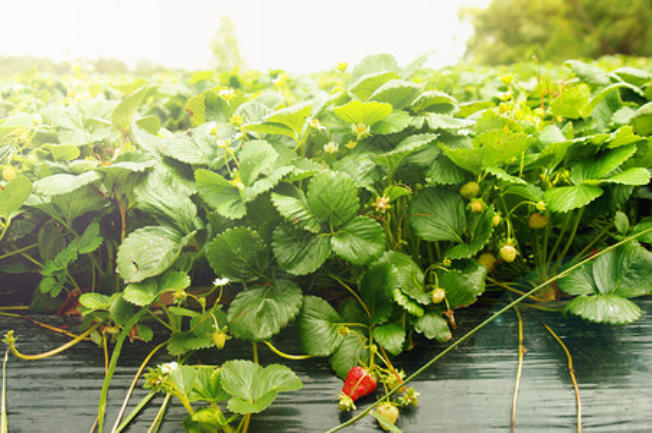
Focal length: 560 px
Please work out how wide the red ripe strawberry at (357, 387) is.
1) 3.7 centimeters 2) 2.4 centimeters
2
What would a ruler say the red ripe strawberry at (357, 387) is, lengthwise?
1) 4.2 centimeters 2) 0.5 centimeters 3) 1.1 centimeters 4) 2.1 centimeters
1
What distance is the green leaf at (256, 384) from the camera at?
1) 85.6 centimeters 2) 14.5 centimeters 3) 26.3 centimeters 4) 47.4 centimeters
4
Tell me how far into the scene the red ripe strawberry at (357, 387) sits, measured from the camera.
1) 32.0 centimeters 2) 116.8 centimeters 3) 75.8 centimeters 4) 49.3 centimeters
4
